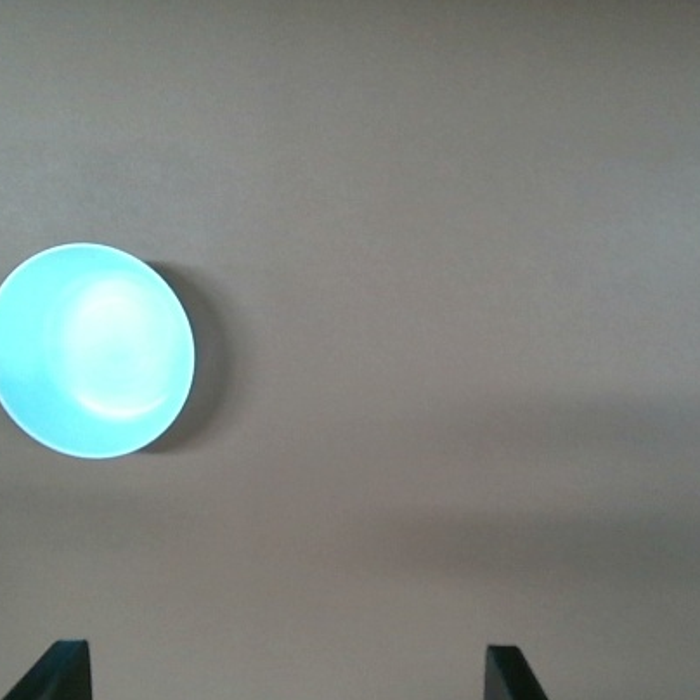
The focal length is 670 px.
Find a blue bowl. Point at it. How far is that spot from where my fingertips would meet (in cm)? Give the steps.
Where the fingertips would meet: pixel (294, 659), depth ~ 16.4 cm
Blue bowl: pixel (89, 347), depth ~ 41.3 cm
Ahead = object depth - fingertip depth = 41.3 - 16.4 = 24.9 cm
Right of the fingertips ~ -14.3 cm
Down from the fingertips ~ -10.1 cm
Distance = sqrt(ahead**2 + right**2 + down**2) = sqrt(24.9**2 + (-14.3)**2 + (-10.1)**2) = 30.4 cm
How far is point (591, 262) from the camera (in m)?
0.396
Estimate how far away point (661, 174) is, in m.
0.385
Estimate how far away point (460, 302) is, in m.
0.403
